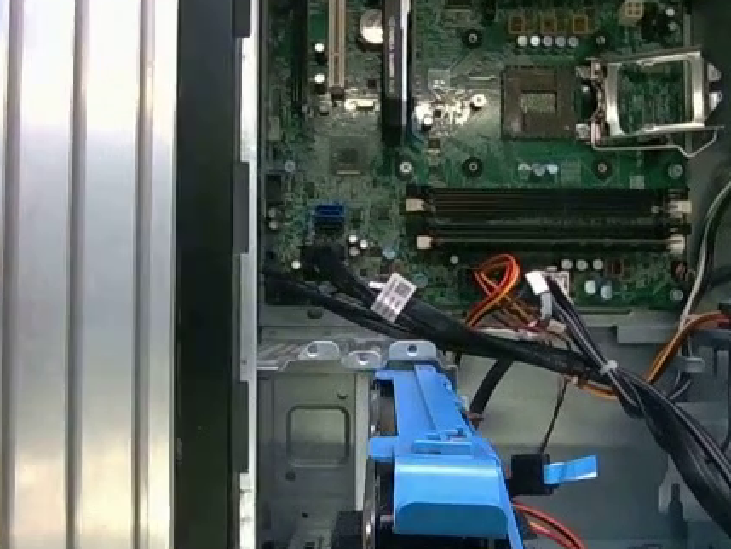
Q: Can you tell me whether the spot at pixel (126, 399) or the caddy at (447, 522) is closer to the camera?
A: It's the caddy at (447, 522).
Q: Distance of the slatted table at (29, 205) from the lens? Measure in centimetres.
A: 40.9 centimetres or so.
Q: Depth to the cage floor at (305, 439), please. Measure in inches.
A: About 15.7 inches.
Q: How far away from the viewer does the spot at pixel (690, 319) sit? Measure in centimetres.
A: That's 36.5 centimetres.
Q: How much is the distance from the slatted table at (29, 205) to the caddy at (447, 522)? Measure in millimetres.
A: I'd say 378 millimetres.
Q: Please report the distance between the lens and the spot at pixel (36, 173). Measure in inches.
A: I'd estimate 16.1 inches.
